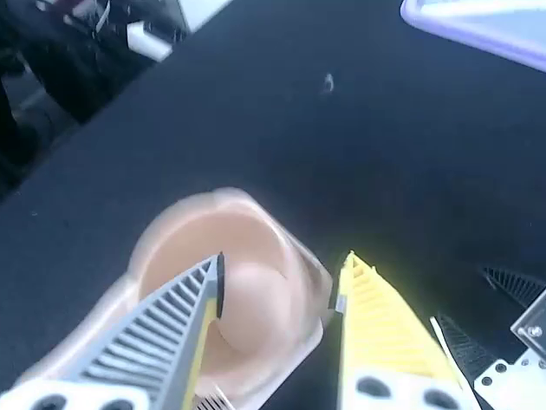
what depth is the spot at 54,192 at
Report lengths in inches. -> 16.9 inches.
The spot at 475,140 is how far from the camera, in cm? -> 38.0 centimeters.
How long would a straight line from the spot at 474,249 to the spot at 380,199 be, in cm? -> 8.7 centimeters.
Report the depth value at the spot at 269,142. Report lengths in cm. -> 41.2 centimeters.
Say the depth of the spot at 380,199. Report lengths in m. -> 0.368 meters.
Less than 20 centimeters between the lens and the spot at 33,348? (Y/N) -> N.
